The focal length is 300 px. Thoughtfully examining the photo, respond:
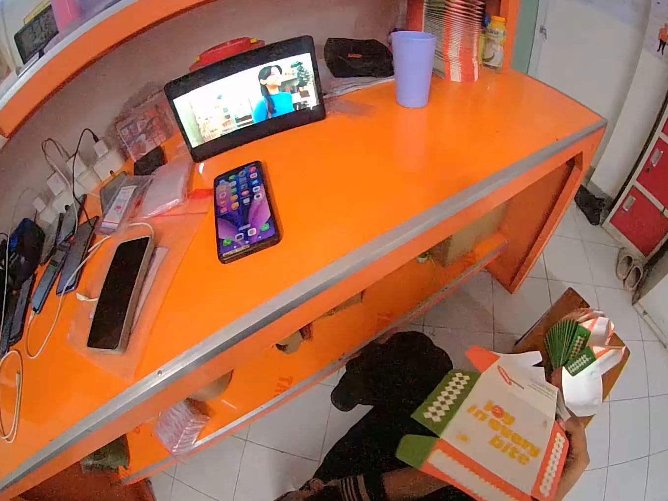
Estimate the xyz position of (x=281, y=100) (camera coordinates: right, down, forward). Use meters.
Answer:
(-0.094, -0.256, 0.463)

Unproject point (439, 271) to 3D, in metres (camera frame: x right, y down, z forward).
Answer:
(0.392, 0.078, 1.071)

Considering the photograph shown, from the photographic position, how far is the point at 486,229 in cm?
100.7

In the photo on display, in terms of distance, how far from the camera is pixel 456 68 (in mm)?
571

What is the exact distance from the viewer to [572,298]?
2.069 feet

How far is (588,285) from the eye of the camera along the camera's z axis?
1.033 m

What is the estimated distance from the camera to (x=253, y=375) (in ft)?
2.975

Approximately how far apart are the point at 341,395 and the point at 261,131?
724 millimetres

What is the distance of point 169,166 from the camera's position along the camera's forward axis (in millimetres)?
485

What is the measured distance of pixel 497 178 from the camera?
0.363 m

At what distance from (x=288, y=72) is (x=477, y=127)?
0.602m

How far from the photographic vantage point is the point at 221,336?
280 millimetres

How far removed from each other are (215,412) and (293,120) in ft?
3.091

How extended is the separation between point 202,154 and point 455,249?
89.1cm

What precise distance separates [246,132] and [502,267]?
1.070 meters

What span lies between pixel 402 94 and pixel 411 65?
63mm

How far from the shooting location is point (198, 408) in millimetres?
842

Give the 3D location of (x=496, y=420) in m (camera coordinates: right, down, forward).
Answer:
(0.155, 0.165, 0.227)
